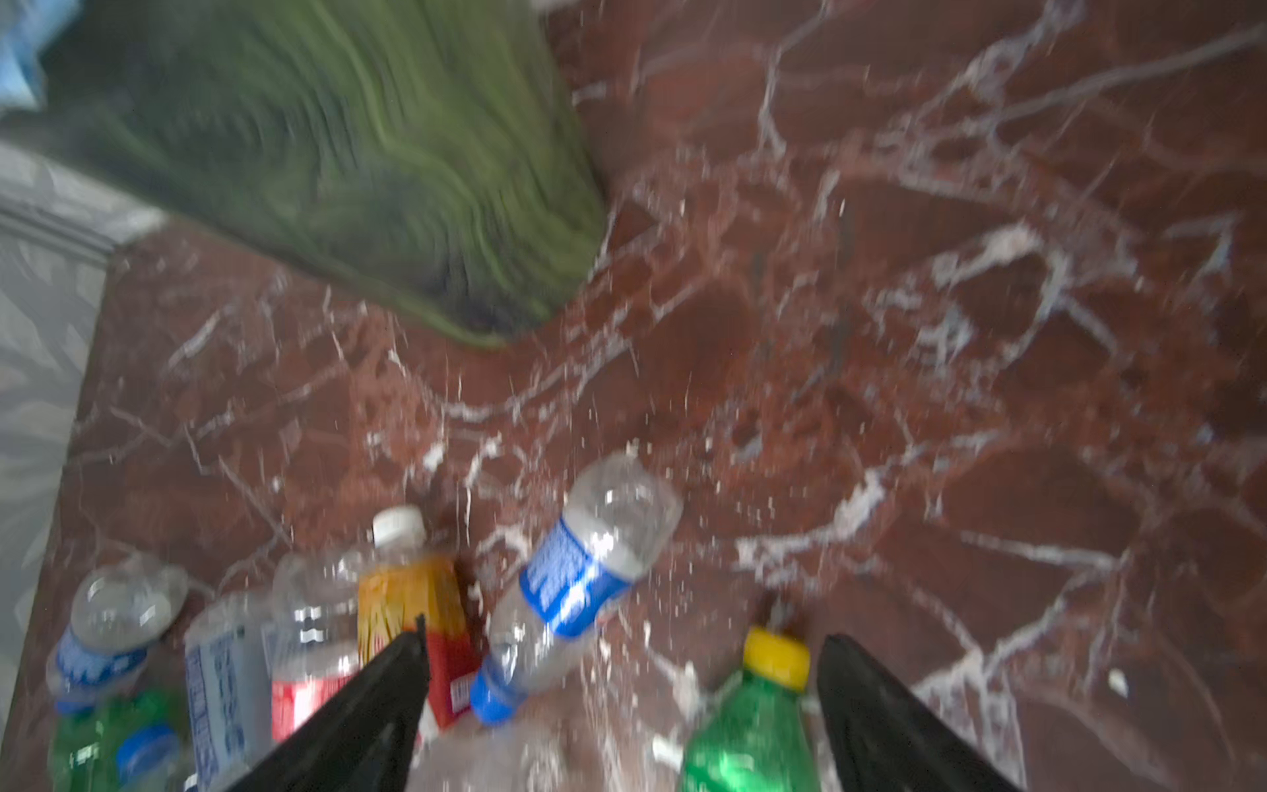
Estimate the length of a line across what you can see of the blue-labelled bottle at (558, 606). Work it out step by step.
Actual span ~ 15.9 cm
Opposite edges: (482, 721), (647, 472)
Span in the image = sqrt((647 - 482)**2 + (721 - 472)**2) = 299 px
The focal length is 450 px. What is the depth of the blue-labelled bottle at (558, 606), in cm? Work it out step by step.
Distance from the camera = focal length * actual span / span in the image = 450 * 15.9 / 299 = 23.9 cm
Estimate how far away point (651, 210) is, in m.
0.32
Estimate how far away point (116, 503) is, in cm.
48.2
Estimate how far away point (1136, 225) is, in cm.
22.4
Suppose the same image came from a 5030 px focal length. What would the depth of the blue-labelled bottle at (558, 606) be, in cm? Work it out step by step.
Distance from the camera = focal length * actual span / span in the image = 5030 * 15.9 / 299 = 267.5 cm
